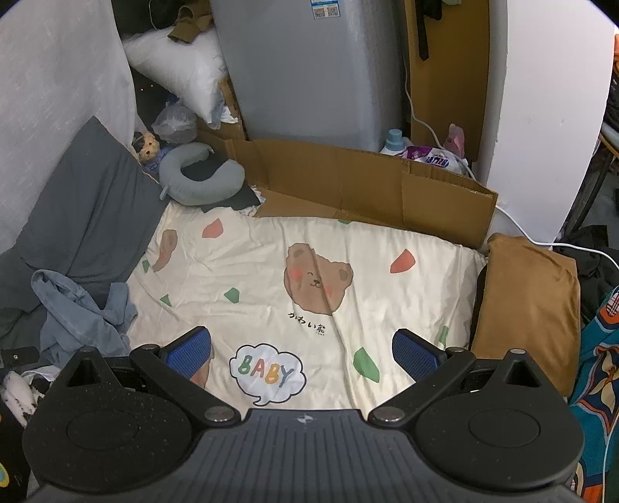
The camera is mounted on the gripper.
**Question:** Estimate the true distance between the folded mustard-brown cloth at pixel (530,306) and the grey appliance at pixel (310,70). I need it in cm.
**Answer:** 77 cm or so.

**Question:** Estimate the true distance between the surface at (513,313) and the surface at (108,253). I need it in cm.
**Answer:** 111 cm or so.

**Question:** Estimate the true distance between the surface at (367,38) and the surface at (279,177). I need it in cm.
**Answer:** 56 cm or so.

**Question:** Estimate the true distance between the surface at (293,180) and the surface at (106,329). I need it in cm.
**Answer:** 75 cm or so.

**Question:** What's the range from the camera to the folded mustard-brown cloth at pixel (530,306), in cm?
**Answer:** The folded mustard-brown cloth at pixel (530,306) sits about 44 cm away.

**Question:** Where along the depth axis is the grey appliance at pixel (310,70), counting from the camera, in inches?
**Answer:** Close to 25 in.

